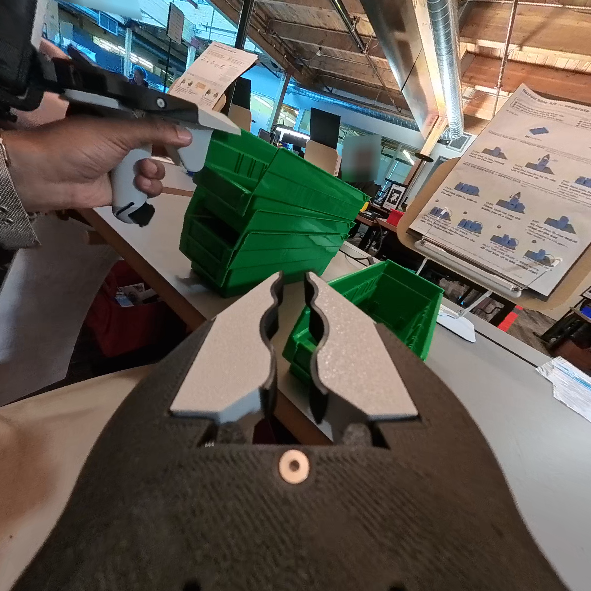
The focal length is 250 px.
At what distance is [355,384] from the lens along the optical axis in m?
0.071

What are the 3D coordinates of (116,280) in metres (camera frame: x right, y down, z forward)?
(-0.653, -0.055, 0.903)

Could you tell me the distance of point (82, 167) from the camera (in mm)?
198

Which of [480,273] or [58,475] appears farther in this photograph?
[480,273]

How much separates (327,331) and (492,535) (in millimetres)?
61

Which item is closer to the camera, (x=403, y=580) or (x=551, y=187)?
(x=403, y=580)

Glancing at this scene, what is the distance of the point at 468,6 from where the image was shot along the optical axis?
10.739ft

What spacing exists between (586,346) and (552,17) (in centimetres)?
404.6

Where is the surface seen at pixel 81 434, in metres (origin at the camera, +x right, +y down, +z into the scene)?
(-0.208, 0.135, 0.241)

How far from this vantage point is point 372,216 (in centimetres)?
202.8

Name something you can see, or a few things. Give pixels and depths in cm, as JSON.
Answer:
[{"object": "printed instruction sheet", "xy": [511, 191], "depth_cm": 51.5}, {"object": "grey desk", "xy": [499, 383], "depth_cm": 43.3}, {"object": "single green bin", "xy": [393, 307], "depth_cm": 45.4}]

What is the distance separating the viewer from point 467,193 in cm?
54.2

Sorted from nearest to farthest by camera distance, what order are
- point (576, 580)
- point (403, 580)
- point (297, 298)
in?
point (403, 580) < point (576, 580) < point (297, 298)

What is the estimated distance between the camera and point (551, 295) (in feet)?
1.516

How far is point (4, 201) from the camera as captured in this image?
0.566ft

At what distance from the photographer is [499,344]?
2.021ft

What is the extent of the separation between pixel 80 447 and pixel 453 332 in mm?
649

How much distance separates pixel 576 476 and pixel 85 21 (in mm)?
7596
